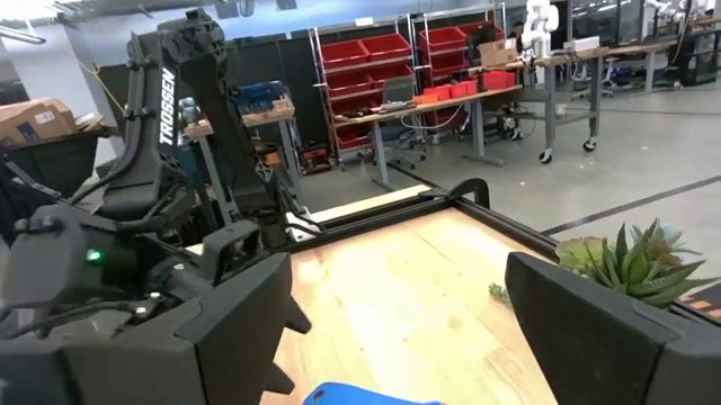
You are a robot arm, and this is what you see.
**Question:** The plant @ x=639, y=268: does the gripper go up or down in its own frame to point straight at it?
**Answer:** Down.

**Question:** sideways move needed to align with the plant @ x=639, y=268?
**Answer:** 22.5 centimetres to the right.

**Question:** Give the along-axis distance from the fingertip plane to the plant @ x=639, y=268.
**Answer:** About 17.3 centimetres.

